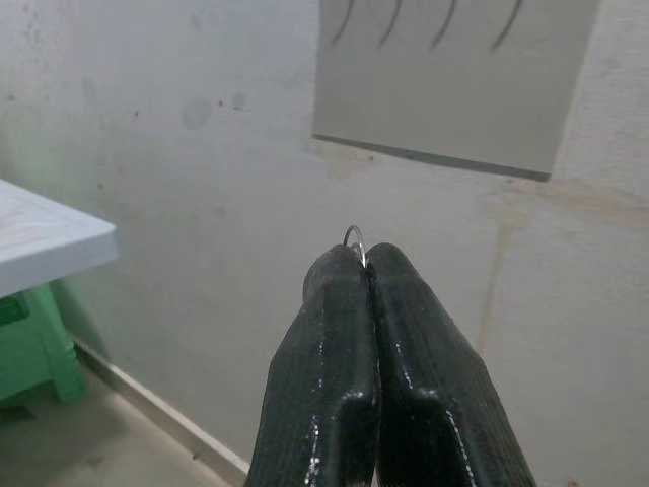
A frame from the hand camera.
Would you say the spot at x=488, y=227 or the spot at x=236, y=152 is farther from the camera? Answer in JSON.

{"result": "spot at x=236, y=152"}

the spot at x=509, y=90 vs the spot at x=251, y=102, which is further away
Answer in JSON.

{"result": "spot at x=251, y=102"}

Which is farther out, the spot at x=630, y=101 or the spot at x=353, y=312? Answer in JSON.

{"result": "spot at x=630, y=101"}

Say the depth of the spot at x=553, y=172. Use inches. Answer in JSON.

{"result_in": 16.0}

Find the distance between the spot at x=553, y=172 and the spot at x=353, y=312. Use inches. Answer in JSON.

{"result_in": 16.2}

